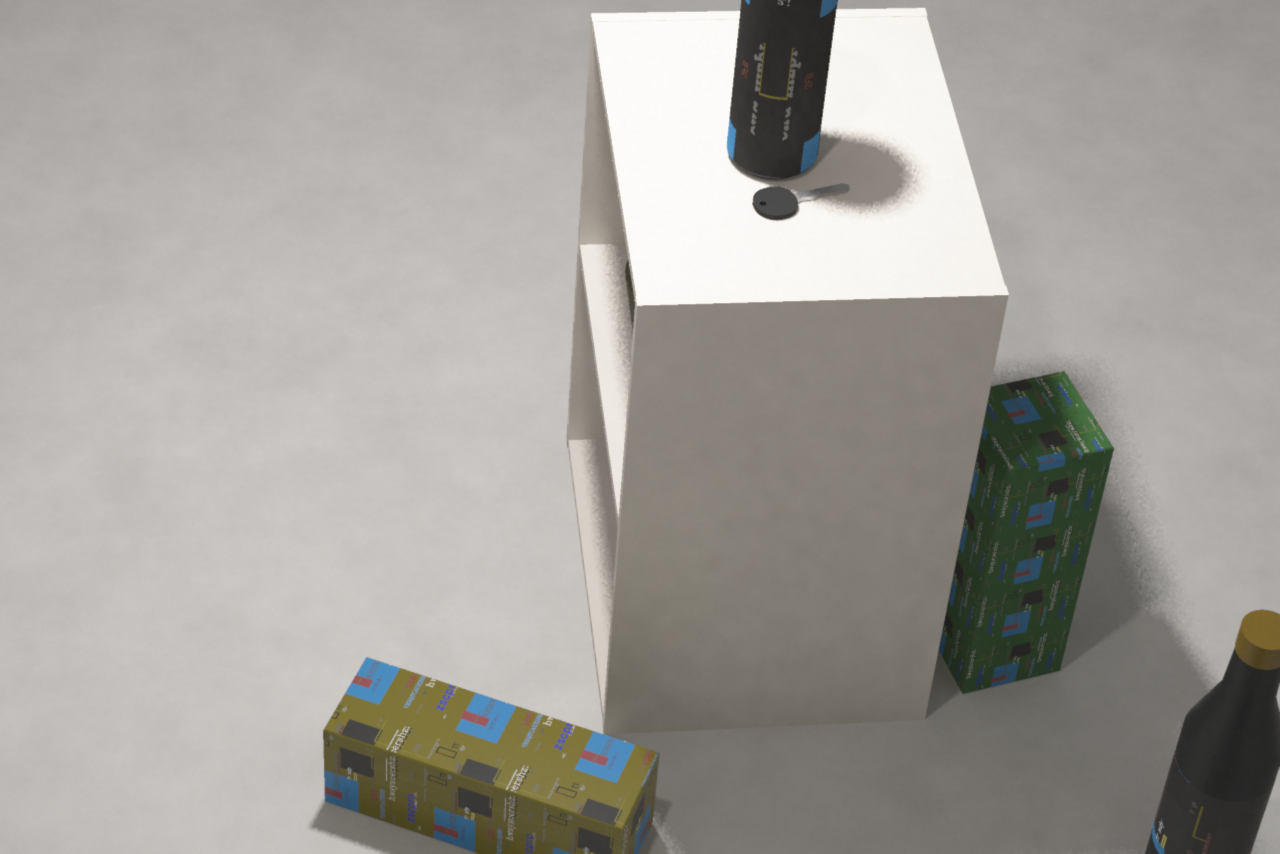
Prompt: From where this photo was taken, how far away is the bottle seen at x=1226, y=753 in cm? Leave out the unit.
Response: 168

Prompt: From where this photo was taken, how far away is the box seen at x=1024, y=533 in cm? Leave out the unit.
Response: 180

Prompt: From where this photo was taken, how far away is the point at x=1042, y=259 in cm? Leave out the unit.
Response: 221

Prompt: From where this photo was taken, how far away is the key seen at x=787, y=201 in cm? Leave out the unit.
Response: 166

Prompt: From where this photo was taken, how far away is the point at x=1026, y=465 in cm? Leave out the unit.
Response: 175

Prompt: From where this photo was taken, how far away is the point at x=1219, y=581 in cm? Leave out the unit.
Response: 198

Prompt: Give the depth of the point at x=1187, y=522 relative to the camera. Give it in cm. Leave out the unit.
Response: 202

